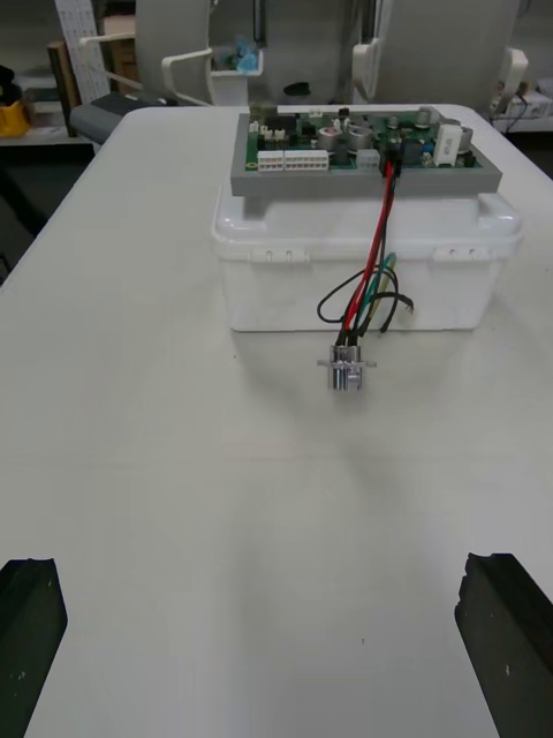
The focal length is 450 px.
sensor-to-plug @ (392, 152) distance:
0.322 m
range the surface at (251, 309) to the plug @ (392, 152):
0.168 m
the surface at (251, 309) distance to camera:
0.404 m
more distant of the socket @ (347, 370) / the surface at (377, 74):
the surface at (377, 74)
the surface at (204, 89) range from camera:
1.666 m
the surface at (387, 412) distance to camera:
0.351 m
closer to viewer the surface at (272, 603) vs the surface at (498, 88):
the surface at (272, 603)
